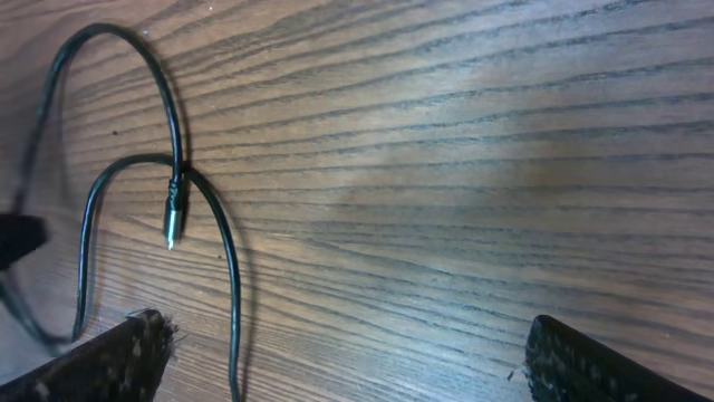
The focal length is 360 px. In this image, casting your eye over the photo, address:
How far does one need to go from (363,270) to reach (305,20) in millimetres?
115

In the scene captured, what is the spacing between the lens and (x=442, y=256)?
0.15 m

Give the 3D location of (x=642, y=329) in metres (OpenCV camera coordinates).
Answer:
(0.106, 0.048, 0.132)

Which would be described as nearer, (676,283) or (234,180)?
(676,283)

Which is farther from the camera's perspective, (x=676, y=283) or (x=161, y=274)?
(x=161, y=274)

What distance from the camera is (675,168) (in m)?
0.12

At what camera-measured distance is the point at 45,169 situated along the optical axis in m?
0.25

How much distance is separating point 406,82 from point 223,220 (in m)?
0.12

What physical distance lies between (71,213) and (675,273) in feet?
1.10

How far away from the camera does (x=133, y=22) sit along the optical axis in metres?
0.19

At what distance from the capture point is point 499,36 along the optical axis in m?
0.13

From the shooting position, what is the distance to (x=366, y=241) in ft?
0.55

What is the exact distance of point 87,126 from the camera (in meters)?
0.22

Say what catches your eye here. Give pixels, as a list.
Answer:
- cable (234, 279)

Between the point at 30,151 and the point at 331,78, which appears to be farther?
the point at 30,151

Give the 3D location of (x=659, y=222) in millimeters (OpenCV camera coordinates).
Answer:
(105, 8, 123)

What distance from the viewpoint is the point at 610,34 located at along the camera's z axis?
0.12m

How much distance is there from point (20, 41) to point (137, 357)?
0.852 feet
